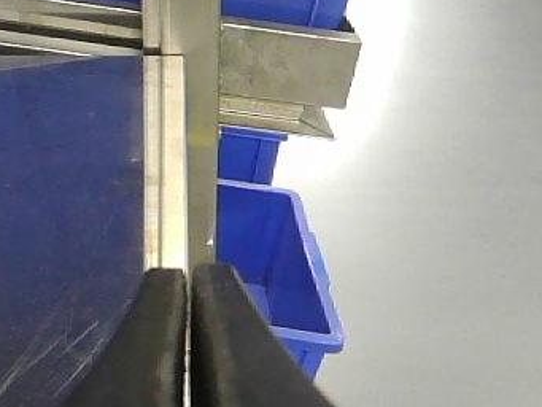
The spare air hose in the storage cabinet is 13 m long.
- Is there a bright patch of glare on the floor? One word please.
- Yes
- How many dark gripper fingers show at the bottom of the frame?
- There are two dark gripper fingers.
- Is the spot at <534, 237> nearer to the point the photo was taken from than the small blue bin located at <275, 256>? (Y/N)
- N
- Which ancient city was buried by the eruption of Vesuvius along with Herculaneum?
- Pompeii, in AD 79
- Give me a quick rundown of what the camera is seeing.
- A metal frame with an upright post and horizontal rails stands on the left, next to a dark blue surface. Blue plastic bins sit on and behind the frame, and open floor fills the right side. Part of a dark gripper shows at the bottom edge.
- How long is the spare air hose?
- The spare air hose is 13 m long.
